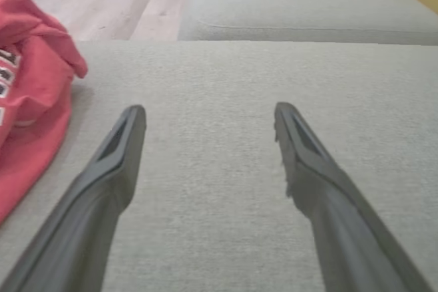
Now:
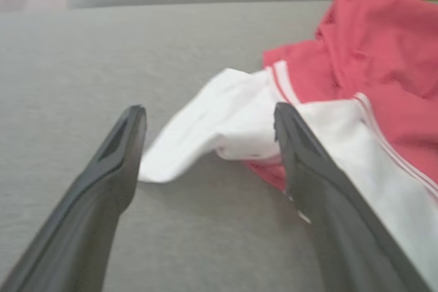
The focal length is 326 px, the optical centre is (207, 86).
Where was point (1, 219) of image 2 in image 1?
[155, 222]
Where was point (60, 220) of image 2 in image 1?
on the gripper
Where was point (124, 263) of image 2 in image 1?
[267, 283]
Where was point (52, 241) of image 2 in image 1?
on the gripper
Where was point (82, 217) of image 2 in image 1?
on the gripper
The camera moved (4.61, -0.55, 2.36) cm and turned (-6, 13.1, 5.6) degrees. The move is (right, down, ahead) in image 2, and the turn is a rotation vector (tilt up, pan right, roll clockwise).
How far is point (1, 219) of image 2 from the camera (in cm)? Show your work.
Match in image 1: (155, 222)
Lens distortion: too large to triangulate
Estimated depth: about 19.0 cm
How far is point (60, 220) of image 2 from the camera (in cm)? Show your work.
Match in image 1: it moves with the camera, so can't triangulate
Estimated depth: about 6.8 cm
